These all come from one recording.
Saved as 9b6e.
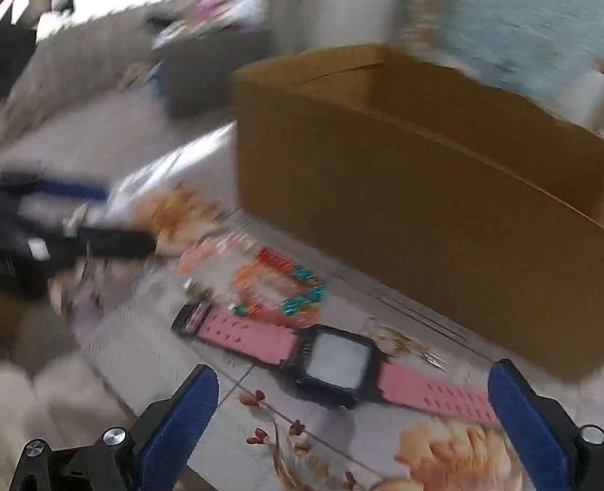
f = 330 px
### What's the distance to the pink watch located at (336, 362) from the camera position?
around 15.7cm

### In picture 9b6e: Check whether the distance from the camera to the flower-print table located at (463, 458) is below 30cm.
yes

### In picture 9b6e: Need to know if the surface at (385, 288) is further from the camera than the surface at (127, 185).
no

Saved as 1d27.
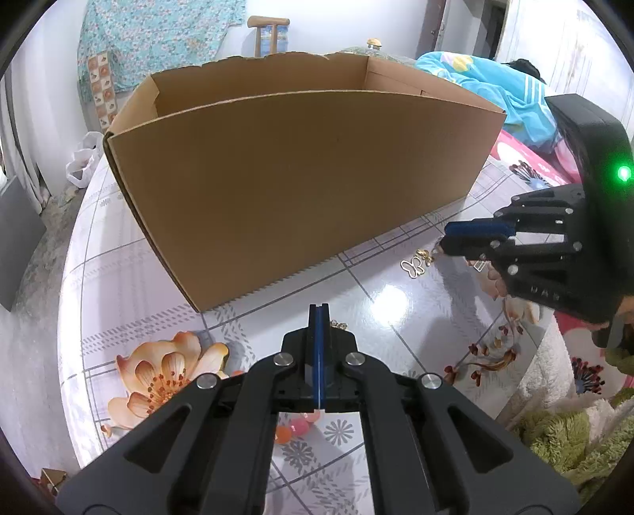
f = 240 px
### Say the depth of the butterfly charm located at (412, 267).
around 17.5cm

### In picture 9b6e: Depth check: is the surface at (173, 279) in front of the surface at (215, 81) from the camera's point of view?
yes

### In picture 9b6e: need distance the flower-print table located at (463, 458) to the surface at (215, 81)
around 164.4cm

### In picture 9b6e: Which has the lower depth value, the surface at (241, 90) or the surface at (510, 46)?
the surface at (241, 90)

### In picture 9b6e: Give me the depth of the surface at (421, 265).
around 19.4cm

